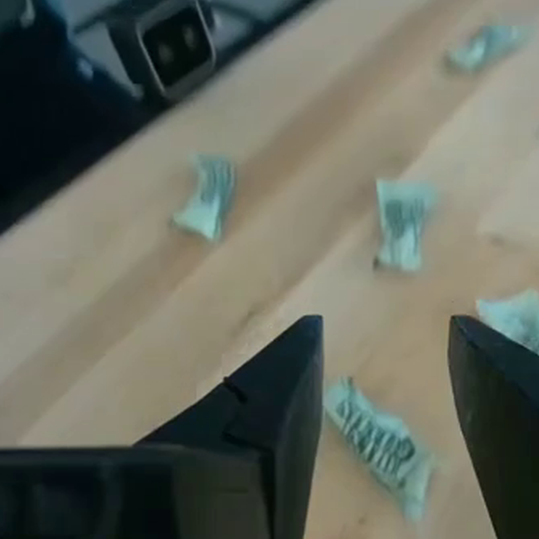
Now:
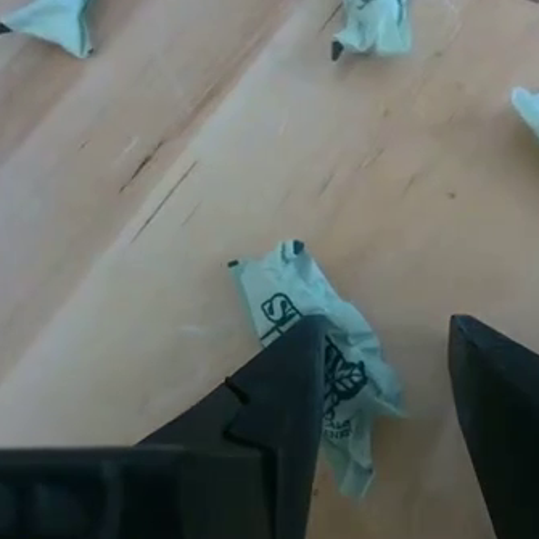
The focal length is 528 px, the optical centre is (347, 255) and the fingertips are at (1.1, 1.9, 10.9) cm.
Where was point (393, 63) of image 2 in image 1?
[408, 276]
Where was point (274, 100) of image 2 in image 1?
[334, 288]
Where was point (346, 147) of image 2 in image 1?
[377, 322]
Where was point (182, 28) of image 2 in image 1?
[278, 233]
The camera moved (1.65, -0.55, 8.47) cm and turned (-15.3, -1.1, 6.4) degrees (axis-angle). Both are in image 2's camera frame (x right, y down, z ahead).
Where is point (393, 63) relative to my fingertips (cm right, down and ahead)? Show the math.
Same point in image 1: (408, 276)
Lens distortion: small
Corrected for the turn = (408, 276) rotated by (15.3, 1.1, -6.4) degrees = (414, 125)
Parallax in y = 125 − 63 = 62 px
Pixels from centre = 125 − 255 = -130 px
Depth = (focal length × move down − pixels from centre × move ahead) / parallax = (528 × (-0.55) − (-130) × 8.47) / 62 = (-290.4 − (-1101.1)) / 62 = 810.7 / 62 = 13.1 cm
Right of the camera = (x − centre x) × depth / focal length = (393 − 347) × 13.1 / 528 = 1.1 cm
Down from the camera = (y − centre y) × depth / focal length = (63 − 255) × 13.1 / 528 = -4.8 cm
Offset = (right, down, depth) − fingertips = (1.1, -4.8, 13.1) − (1.1, 1.9, 10.9) = (0.0, -6.7, 2.2) cm
Between the fingers? no
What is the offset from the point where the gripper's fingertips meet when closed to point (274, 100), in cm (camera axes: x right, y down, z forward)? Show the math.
Same point in image 1: (334, 288)
Lens distortion: small
Corrected for the turn = (334, 288) rotated by (15.3, 1.1, -6.4) degrees = (340, 146)
Parallax in x = 340 − 274 = 66 px
Pixels from centre = 340 − 347 = -7 px
Depth = (focal length × move right − pixels from centre × move ahead) / parallax = (528 × 1.65 − (-7) × 8.47) / 66 = (871.2 − (-59.29)) / 66 = 930.49 / 66 = 14.1 cm
Right of the camera = (x − centre x) × depth / focal length = (274 − 347) × 14.1 / 528 = -1.9 cm
Down from the camera = (y − centre y) × depth / focal length = (100 − 255) × 14.1 / 528 = -4.1 cm
Offset = (right, down, depth) − fingertips = (-1.9, -4.1, 14.1) − (1.1, 1.9, 10.9) = (-3.0, -6.0, 3.2) cm
Between the fingers? no
